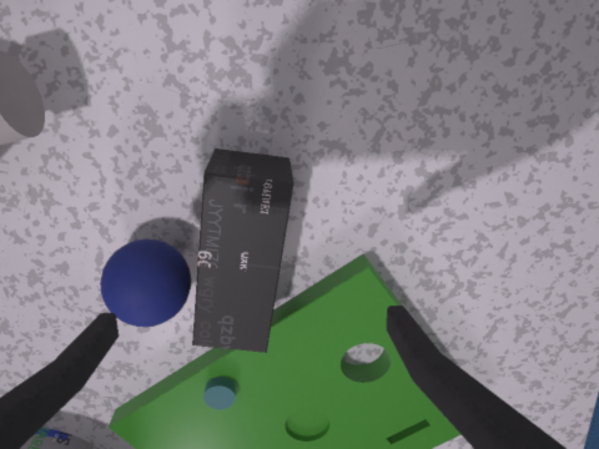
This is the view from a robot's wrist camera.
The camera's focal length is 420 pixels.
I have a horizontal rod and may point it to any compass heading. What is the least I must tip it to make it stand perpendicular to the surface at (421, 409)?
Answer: 90°.
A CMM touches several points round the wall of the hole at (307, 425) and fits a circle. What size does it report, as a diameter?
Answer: 2.6 cm.
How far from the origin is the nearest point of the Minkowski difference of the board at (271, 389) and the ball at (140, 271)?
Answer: 3.9 cm.
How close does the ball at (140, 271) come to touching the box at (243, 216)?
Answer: 0.4 cm.
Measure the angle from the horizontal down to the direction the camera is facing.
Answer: 65°.
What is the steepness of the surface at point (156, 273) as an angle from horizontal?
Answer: 50°.
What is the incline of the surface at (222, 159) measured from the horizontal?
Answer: 90°.
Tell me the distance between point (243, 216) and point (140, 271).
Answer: 5.1 cm.
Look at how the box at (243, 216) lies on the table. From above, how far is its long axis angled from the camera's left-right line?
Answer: 81°.
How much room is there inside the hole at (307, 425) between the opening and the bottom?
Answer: 0.4 cm.
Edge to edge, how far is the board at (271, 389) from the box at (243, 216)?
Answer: 0.4 cm.
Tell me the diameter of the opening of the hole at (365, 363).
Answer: 2.6 cm.
